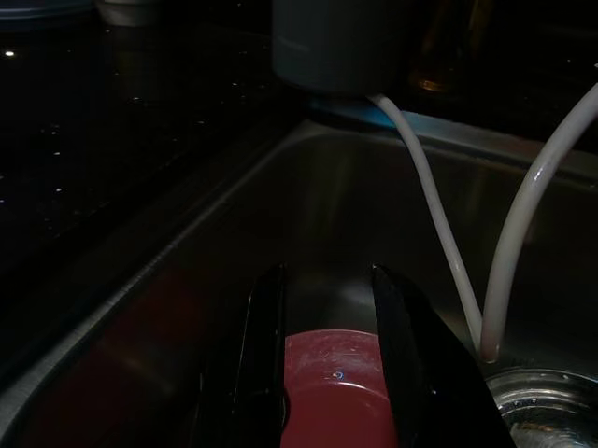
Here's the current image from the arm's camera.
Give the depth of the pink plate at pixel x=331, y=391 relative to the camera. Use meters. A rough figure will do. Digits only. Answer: 0.27
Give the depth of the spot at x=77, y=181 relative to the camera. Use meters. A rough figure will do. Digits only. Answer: 0.18
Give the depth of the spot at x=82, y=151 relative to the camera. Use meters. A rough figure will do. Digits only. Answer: 0.20
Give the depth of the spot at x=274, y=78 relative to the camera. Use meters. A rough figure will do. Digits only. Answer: 0.33
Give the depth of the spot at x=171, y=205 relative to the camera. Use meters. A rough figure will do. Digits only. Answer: 0.20
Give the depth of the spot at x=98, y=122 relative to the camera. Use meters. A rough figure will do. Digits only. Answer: 0.23
